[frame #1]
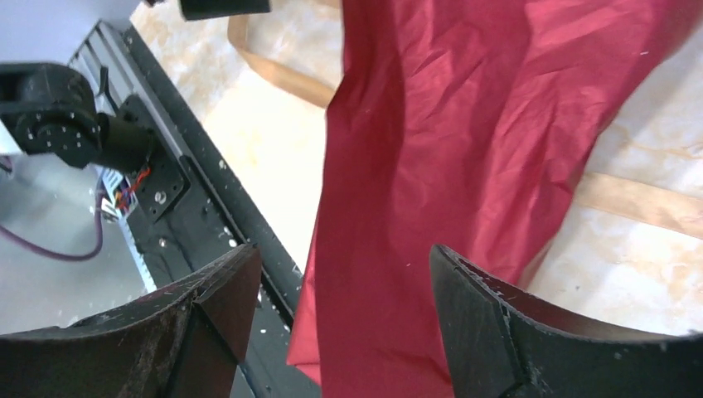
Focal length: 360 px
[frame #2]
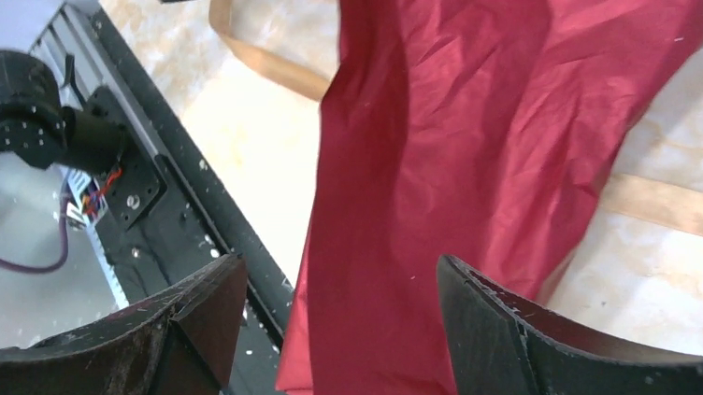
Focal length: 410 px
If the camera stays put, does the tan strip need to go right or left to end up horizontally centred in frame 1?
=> Left.
